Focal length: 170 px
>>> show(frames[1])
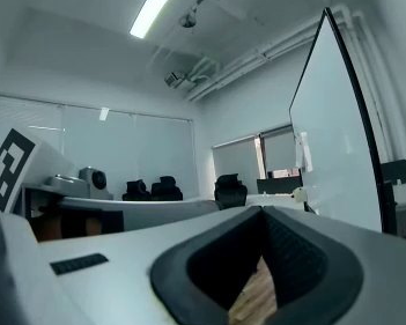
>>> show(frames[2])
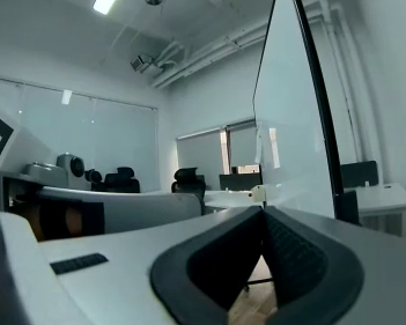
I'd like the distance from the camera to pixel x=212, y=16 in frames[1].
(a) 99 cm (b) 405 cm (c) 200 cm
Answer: c
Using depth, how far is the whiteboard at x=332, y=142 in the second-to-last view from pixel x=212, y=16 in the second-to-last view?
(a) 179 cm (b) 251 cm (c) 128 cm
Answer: b
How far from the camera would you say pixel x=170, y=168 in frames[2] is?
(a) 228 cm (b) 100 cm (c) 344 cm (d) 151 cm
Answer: c
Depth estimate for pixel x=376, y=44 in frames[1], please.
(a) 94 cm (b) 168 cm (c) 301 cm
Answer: a
